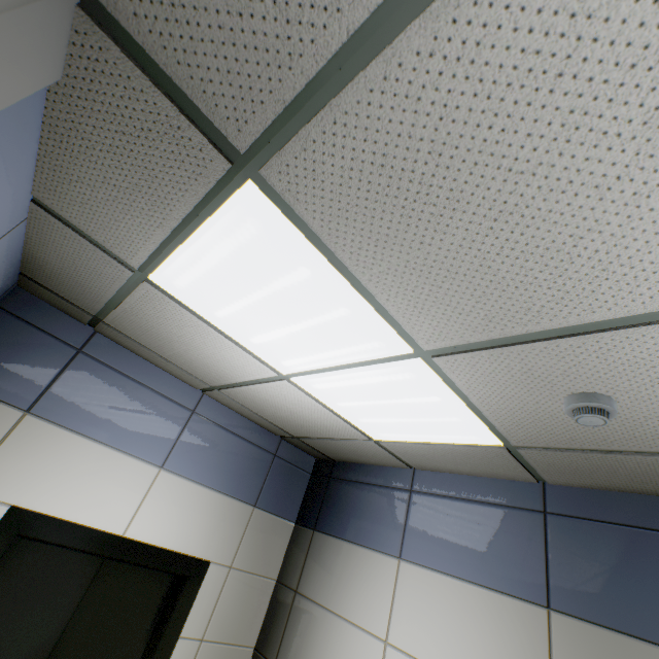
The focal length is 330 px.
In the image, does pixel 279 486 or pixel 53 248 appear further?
pixel 279 486

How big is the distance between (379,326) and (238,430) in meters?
2.37

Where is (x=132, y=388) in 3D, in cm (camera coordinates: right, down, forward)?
(-159, 48, 266)

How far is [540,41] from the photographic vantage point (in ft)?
1.86

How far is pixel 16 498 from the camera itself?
82.4 inches

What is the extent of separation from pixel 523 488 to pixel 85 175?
2.98 meters

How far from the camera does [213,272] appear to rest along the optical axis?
1.43 meters

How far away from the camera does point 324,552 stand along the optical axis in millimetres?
3020

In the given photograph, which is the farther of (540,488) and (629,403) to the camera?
(540,488)

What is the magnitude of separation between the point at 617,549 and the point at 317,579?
2244mm

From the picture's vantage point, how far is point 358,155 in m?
0.82

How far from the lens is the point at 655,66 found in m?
0.55

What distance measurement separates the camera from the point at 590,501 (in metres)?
2.02

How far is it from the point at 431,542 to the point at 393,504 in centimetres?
44

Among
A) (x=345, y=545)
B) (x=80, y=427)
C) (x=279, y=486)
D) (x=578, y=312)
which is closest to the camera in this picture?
(x=578, y=312)

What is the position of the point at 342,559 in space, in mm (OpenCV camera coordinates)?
(112, 2001, 2865)

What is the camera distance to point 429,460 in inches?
102

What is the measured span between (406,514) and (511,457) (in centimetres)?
112

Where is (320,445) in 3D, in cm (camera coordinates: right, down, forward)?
(-9, 115, 326)

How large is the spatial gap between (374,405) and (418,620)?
61.2 inches

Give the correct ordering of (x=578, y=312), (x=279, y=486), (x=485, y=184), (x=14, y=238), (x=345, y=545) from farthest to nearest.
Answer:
(x=279, y=486)
(x=345, y=545)
(x=14, y=238)
(x=578, y=312)
(x=485, y=184)

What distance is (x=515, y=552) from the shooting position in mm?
2111
